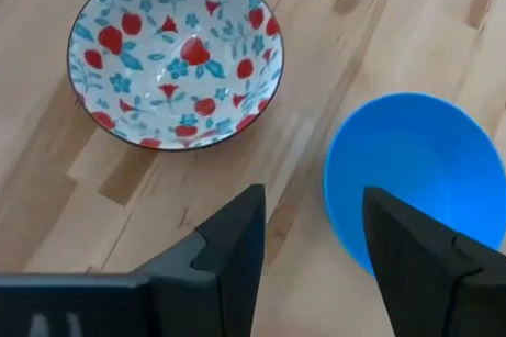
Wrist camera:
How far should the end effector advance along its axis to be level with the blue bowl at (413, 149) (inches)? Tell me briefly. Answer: Roughly 6.1 inches ahead of the tips.
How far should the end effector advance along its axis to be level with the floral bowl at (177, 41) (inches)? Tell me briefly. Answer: Roughly 6.4 inches ahead of the tips.
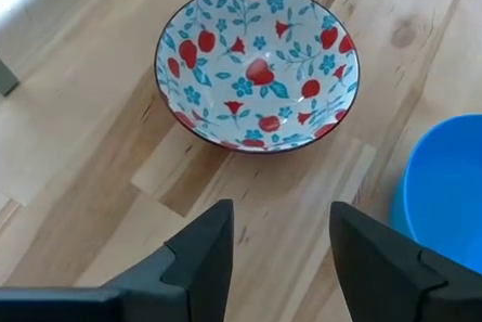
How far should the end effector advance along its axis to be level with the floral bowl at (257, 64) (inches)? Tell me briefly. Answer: Roughly 6.6 inches ahead of the tips.
